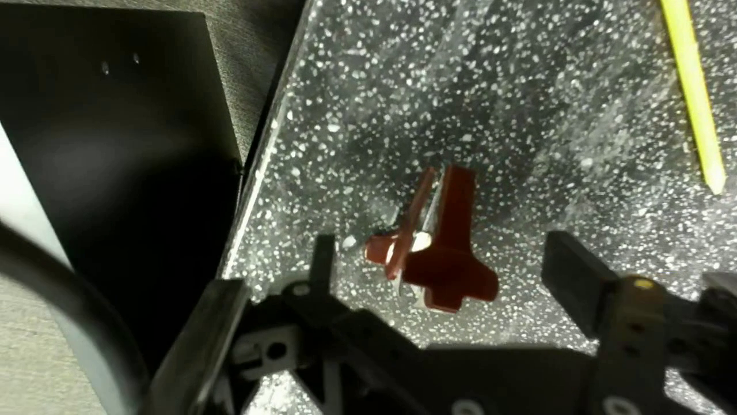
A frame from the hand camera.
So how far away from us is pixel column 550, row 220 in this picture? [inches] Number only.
9
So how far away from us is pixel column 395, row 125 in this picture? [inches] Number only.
7
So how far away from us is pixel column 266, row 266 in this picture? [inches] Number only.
7
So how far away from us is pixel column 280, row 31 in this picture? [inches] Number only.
37
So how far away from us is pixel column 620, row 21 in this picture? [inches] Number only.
8
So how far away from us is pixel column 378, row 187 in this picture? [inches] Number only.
7
